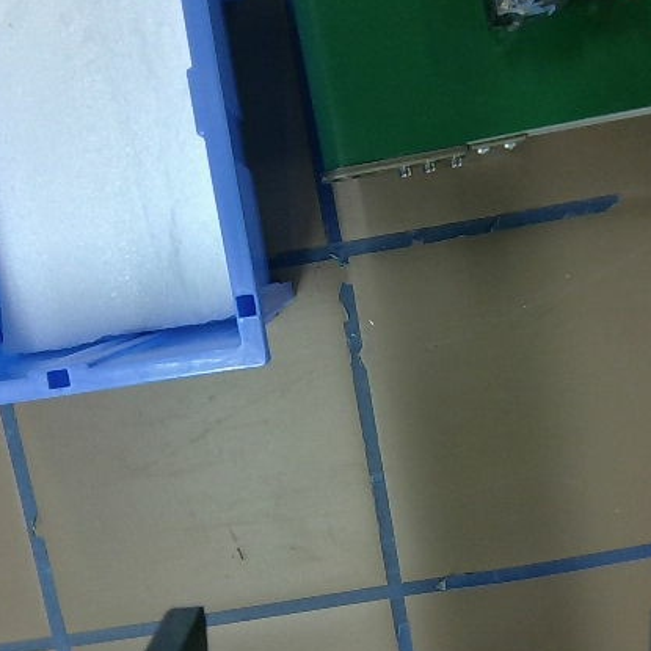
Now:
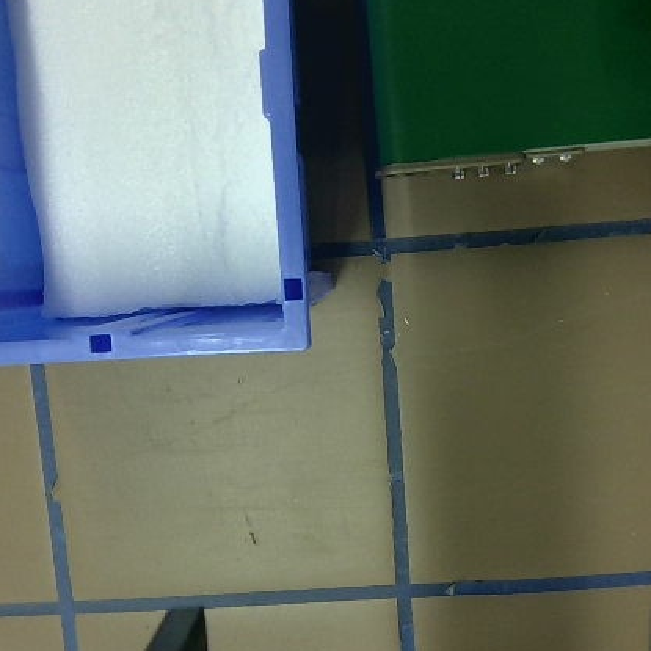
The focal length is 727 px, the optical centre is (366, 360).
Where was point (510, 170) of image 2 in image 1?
[456, 162]
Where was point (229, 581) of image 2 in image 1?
[221, 598]
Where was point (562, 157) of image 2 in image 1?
[506, 145]
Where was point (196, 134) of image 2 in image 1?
[139, 156]
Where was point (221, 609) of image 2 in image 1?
[217, 627]
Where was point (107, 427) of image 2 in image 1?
[82, 458]
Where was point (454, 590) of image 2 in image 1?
[445, 585]
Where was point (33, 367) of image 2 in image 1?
[1, 407]
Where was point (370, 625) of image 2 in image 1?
[366, 627]
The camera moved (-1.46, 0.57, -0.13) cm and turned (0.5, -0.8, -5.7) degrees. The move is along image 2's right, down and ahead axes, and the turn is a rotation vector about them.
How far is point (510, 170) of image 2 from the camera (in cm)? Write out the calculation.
In image 1: (456, 162)
Lens distortion: small
With the camera's turn undone = (456, 162) rotated by (-0.5, 0.8, 5.7) degrees = (485, 179)
Disparity in x = 485 - 510 = -25 px
Pixels from centre = 485 - 366 = 119 px
Depth = (focal length × move right - pixels from centre × move ahead) / disparity = (727 × (-1.46) - 119 × (-0.13)) / (-25) = (-1061.42 - (-15.47)) / (-25) = -1045.95 / (-25) = 41.8 cm
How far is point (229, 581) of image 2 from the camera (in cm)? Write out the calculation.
In image 1: (221, 598)
Lens distortion: small
With the camera's turn undone = (221, 598) rotated by (-0.5, 0.8, 5.7) degrees = (208, 589)
Disparity in x = 208 - 229 = -21 px
Pixels from centre = 208 - 366 = -158 px
Depth = (focal length × move right - pixels from centre × move ahead) / disparity = (727 × (-1.46) - (-158) × (-0.13)) / (-21) = (-1061.42 - 20.54) / (-21) = -1081.96 / (-21) = 51.5 cm
